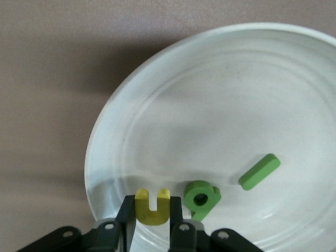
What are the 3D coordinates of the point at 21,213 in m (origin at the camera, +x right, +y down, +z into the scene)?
(-0.122, 0.073, 0.188)

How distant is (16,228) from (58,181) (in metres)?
0.067

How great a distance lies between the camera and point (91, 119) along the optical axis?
6.20 inches

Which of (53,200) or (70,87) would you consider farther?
(53,200)

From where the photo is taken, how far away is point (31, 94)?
0.152 m

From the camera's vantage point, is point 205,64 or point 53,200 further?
point 53,200

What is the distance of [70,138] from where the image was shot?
6.41 inches

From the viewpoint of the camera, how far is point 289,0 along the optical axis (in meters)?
0.130

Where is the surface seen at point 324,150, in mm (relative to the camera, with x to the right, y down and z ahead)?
(110, 17, 159)

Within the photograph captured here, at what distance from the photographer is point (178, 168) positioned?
0.165 meters

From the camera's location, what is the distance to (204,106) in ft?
0.487

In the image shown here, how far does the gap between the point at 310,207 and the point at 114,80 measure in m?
0.174

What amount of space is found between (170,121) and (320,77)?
0.095 m

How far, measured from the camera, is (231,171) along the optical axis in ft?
0.547

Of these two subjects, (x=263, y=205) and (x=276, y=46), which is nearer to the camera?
(x=276, y=46)

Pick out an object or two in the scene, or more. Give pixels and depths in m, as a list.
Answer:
- beige plate (215, 85): 0.143 m

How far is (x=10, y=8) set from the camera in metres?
0.133
